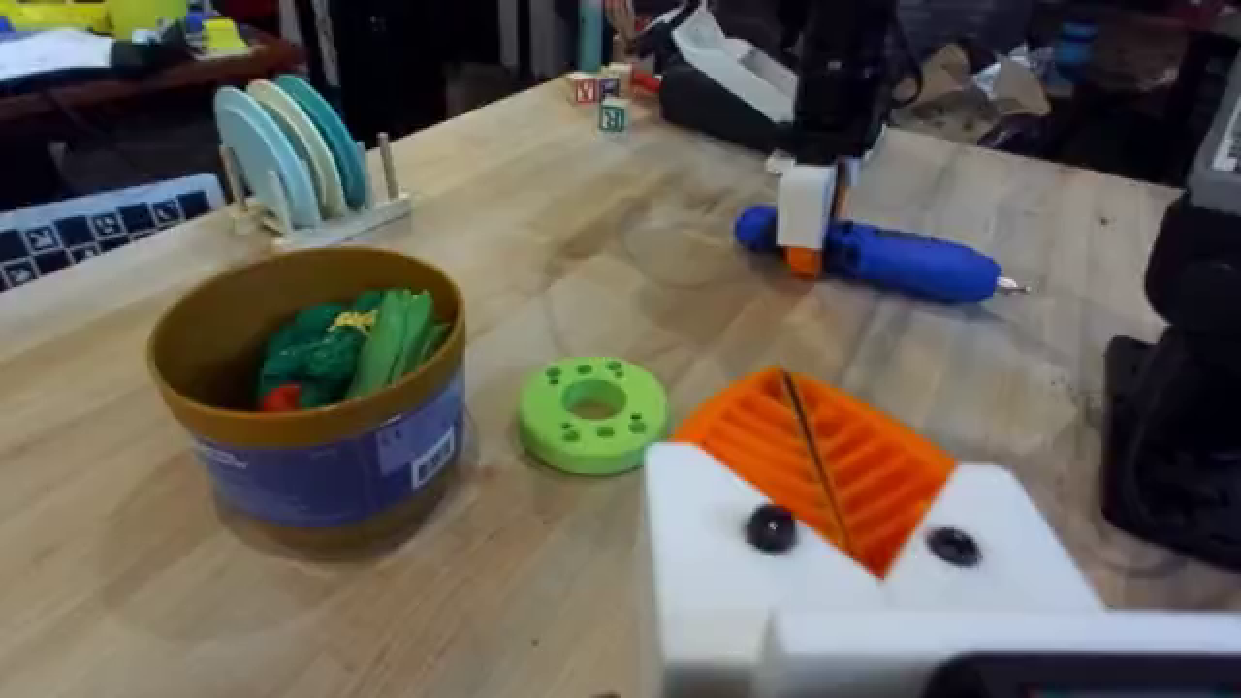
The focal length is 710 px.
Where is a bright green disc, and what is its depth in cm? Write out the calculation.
Pixel: (592, 410)
Opposite edges: (518, 415), (668, 415)
Size in pixels = 668 - 518 = 150 px
True size: about 8.5 cm
Distance = focal length * true size / size in pixels = 710 * 8.5 / 150 = 40.2 cm
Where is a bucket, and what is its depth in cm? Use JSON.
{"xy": [334, 472], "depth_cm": 29.8}
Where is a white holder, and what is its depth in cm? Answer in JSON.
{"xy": [377, 214], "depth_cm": 60.8}
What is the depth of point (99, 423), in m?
0.407
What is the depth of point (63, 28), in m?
1.315
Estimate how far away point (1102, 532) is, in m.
0.380
